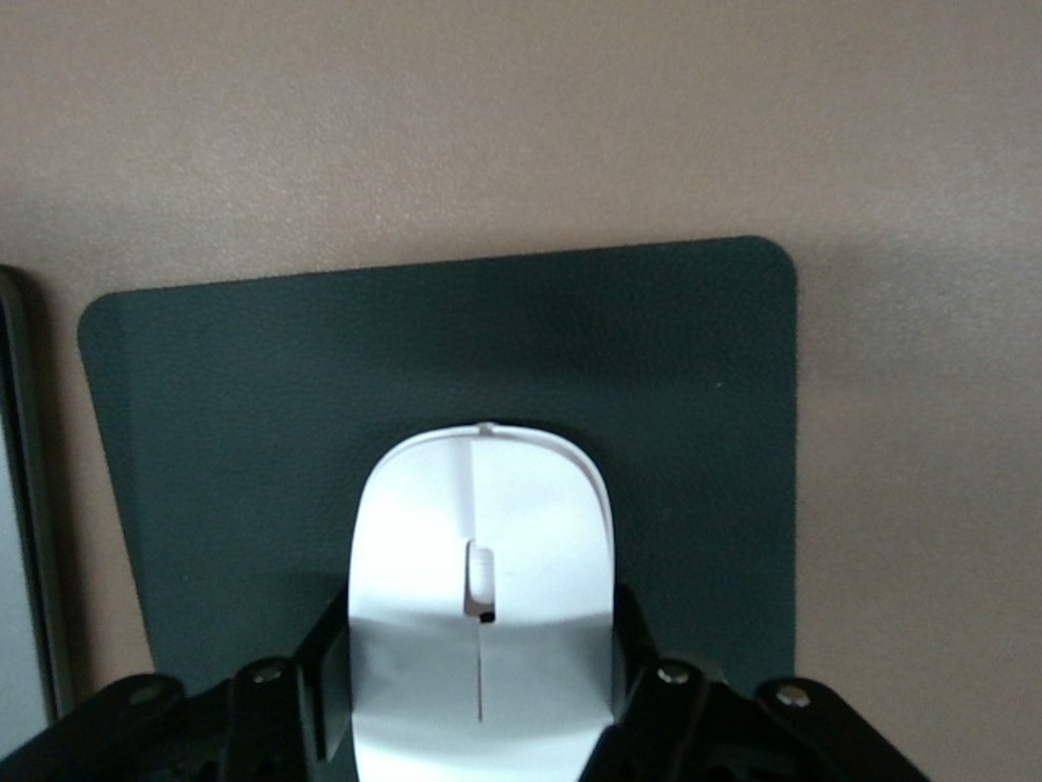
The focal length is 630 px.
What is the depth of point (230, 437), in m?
0.15
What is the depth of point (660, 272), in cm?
14.1
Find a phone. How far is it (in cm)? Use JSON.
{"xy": [35, 672], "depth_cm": 14.8}
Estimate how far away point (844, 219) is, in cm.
14.0
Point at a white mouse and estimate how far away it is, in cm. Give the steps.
Position in the image: (482, 577)
Endpoints: (349, 602), (611, 602)
Apparent size = 611 - 349 = 262 px
True size ≈ 5.5 cm
Depth = focal length * true size / apparent size = 630 * 5.5 / 262 = 13.2 cm
